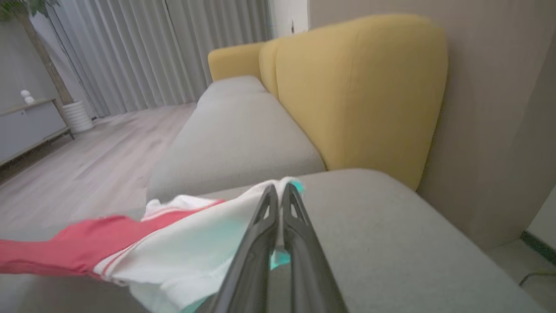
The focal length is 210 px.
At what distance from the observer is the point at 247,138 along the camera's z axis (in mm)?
755

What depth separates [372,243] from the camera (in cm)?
31.6

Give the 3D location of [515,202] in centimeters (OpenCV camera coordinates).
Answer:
(60.7, 7.4, 51.8)

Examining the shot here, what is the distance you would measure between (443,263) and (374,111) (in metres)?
0.391

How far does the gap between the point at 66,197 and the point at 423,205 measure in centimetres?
186.3

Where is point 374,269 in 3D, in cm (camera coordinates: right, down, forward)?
(12.7, 12.7, 28.1)

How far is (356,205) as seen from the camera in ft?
1.282

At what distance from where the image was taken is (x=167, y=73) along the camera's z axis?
3175mm

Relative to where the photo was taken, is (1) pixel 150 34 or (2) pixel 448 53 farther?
(1) pixel 150 34

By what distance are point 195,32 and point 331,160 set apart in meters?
3.357

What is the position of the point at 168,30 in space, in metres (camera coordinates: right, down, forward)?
(-1.539, -2.014, 2.941)

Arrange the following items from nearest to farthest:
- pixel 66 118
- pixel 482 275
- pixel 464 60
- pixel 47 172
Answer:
pixel 482 275 → pixel 464 60 → pixel 47 172 → pixel 66 118

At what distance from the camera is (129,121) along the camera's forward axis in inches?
109.48

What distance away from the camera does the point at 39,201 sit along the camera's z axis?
1314 millimetres

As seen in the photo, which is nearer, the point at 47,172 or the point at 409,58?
the point at 409,58

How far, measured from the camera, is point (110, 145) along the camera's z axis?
2058 millimetres

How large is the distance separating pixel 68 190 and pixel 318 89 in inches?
68.27

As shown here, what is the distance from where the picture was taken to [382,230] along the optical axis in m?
0.336

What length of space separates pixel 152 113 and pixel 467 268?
362.9 centimetres

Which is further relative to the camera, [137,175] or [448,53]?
[137,175]

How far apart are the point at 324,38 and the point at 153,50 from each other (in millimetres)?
3355

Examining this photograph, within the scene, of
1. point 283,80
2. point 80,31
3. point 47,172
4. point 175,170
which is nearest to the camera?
point 175,170

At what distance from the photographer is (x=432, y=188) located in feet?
2.193
